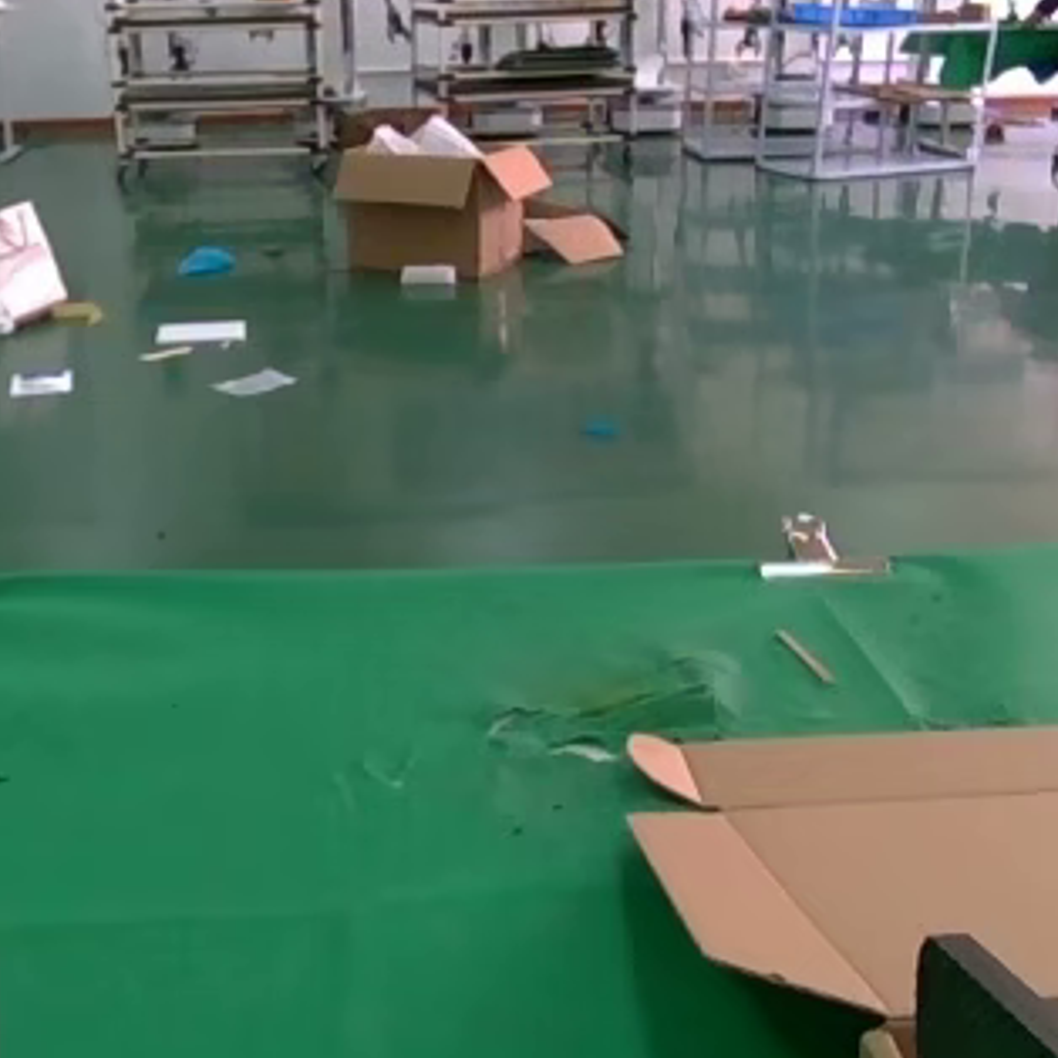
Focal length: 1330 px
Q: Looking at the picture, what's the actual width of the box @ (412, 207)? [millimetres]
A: 339
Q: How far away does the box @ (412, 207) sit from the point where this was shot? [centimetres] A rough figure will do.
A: 424
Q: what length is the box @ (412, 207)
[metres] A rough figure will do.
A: 0.57
